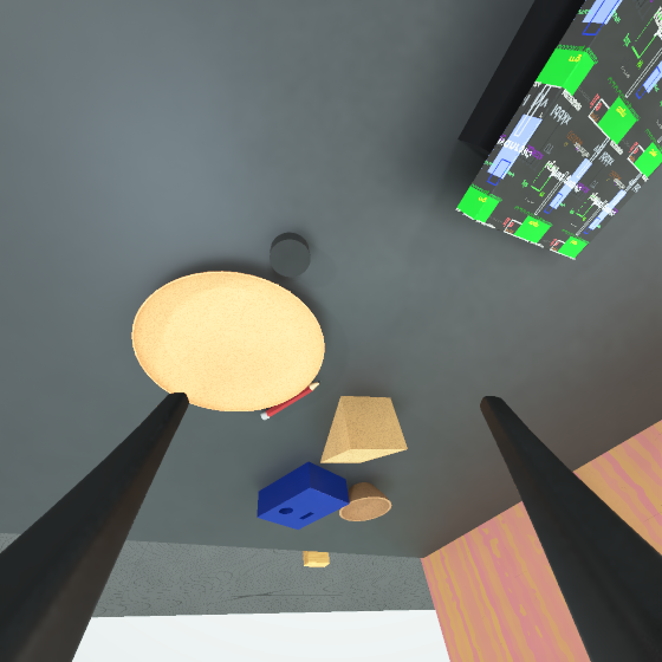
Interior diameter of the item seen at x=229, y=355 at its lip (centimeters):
16.4
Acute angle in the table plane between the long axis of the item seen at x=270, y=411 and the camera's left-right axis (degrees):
37
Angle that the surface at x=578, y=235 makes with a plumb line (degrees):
72
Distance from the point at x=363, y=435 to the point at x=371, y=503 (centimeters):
26.0
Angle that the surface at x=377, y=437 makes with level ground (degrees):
90
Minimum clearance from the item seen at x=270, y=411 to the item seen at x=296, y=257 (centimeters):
13.4
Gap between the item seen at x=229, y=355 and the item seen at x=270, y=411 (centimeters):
1.1
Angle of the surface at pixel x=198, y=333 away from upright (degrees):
90
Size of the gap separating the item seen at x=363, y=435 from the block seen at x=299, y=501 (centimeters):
0.7
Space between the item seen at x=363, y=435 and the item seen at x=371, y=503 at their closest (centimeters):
5.0
